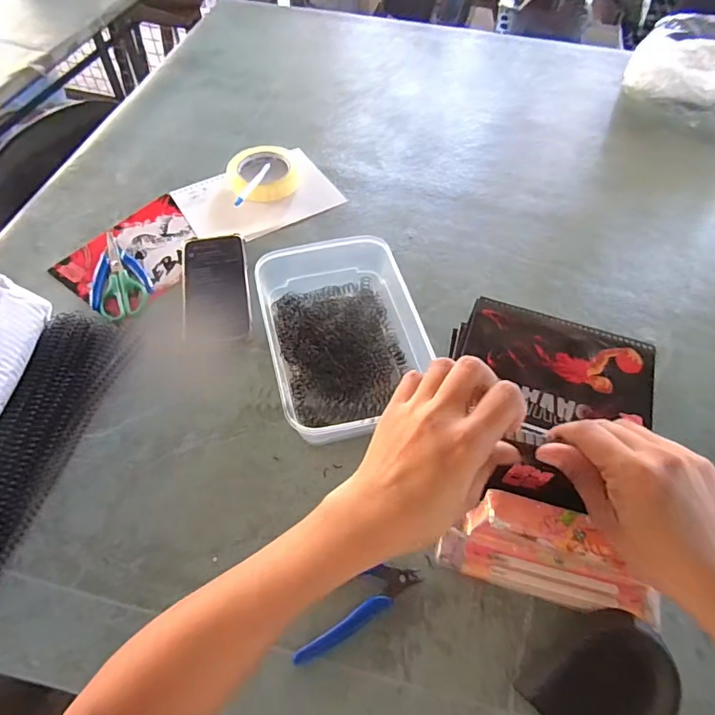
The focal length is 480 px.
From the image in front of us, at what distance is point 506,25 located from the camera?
2.30 m

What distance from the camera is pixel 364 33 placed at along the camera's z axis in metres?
1.04

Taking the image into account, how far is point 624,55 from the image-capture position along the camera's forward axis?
981 mm

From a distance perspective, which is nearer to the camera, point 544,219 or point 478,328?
point 478,328

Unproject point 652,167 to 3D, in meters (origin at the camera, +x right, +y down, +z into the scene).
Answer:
(0.463, -0.298, 0.750)

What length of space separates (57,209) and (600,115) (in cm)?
92.4

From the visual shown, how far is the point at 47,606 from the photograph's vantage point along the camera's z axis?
0.41 meters

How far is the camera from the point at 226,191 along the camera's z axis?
70.4cm

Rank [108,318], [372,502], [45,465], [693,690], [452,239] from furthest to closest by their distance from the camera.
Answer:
[452,239] > [108,318] > [45,465] > [693,690] > [372,502]

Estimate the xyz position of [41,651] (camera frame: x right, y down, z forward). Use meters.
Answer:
(-0.257, 0.239, 0.388)

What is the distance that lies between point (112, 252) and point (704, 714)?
2.547 ft

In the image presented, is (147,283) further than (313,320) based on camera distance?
Yes

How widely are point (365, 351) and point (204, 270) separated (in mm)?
242

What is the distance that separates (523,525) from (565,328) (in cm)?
27.3

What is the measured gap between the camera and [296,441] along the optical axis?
19.39 inches

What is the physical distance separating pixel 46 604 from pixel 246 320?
331 mm

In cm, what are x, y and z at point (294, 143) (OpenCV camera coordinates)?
(-10.7, -36.1, 80.2)

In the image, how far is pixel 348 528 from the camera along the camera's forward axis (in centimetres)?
25.9

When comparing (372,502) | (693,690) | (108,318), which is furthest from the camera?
(108,318)

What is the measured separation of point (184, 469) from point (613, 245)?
62.3 centimetres

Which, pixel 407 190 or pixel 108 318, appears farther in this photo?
pixel 407 190

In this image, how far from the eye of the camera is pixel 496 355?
51.4 centimetres

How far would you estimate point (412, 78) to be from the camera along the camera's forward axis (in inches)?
36.48
